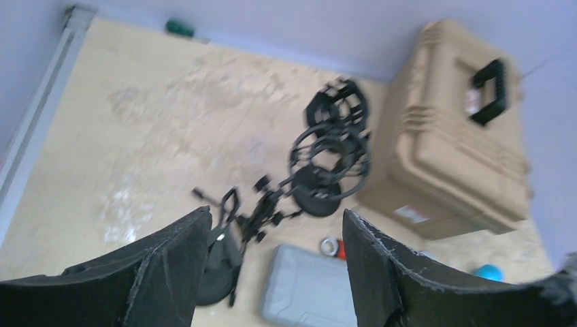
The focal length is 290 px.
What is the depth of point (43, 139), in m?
0.471
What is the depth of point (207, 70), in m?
0.636
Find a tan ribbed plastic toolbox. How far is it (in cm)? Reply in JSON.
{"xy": [448, 185], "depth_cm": 45.2}
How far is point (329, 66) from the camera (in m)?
0.772
